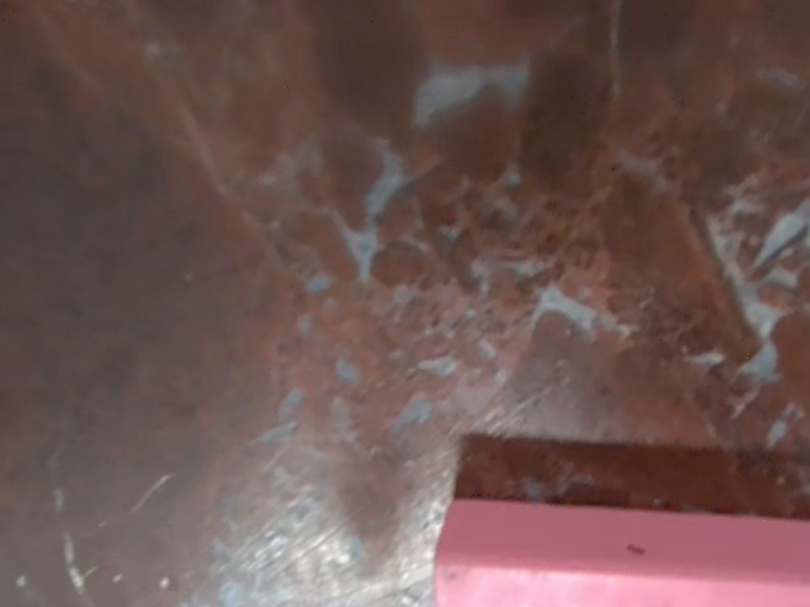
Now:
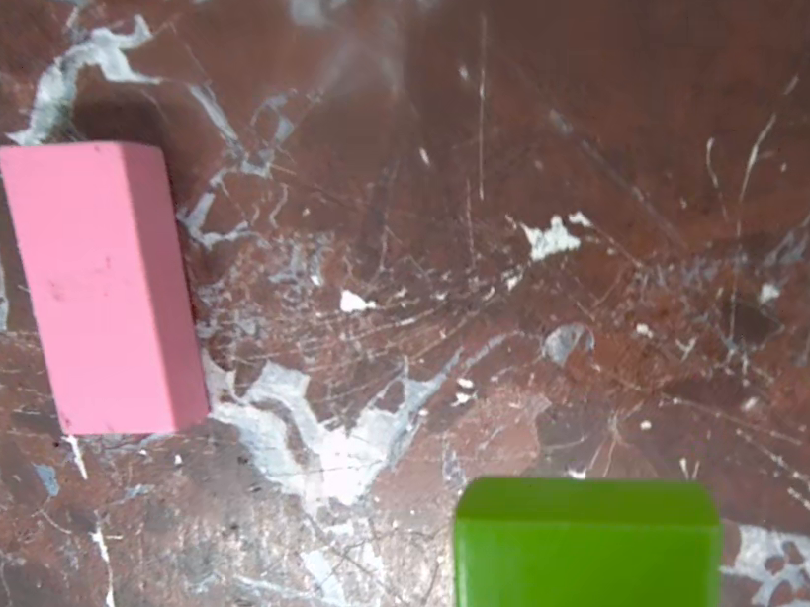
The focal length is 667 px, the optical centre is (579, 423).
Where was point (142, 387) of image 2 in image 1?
out of view
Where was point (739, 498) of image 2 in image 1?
out of view
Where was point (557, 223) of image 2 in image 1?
out of view
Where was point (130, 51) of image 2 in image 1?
out of view
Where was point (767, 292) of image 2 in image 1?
out of view
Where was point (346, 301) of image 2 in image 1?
out of view
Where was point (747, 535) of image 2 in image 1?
out of view
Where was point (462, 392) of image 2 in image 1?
out of view
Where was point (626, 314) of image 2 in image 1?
out of view
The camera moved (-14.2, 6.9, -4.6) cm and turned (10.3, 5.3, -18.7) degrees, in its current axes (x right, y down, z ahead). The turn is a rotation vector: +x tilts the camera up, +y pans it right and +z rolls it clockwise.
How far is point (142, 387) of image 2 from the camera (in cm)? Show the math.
Match in image 1: out of view, so can't triangulate
Depth ≈ 15.4 cm
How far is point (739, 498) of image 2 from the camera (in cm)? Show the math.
Match in image 1: out of view, so can't triangulate
Depth ≈ 17.0 cm
